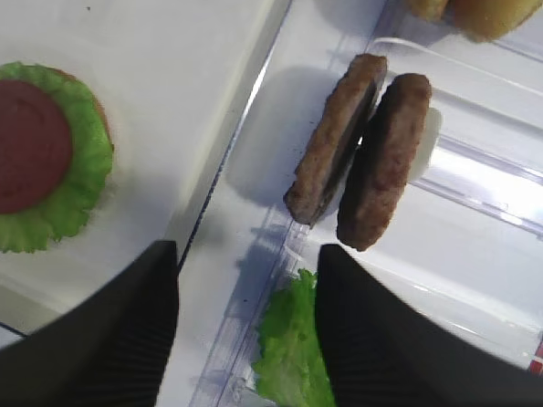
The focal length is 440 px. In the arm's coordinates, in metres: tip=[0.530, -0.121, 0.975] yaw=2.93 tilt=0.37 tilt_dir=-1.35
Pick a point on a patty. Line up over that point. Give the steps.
Patty: pixel (377, 176)
Spot straight below the gripper: (292, 203)
Error right in the picture ≈ 0.041 m
Error up in the picture ≈ 0.022 m
Picture right, in the arm's axes = (cos(yaw), sin(yaw)) = (cos(2.93), sin(2.93)) = (-0.978, 0.210)
Picture up, in the arm's axes = (-sin(yaw), cos(yaw)) = (-0.210, -0.978)
Move = error right × picture right + error up × picture up = 0.041 × (-0.978, 0.210) + 0.022 × (-0.210, -0.978) = (-0.045, -0.013) m
Target = tip + move = (0.530, -0.121) + (-0.045, -0.013) = (0.485, -0.134) m
Length of the move = √((-0.045)² + (-0.013)²) = 0.047 m
Lined up already (within 0.02 m)? 0.047 ≥ 0.02, so no
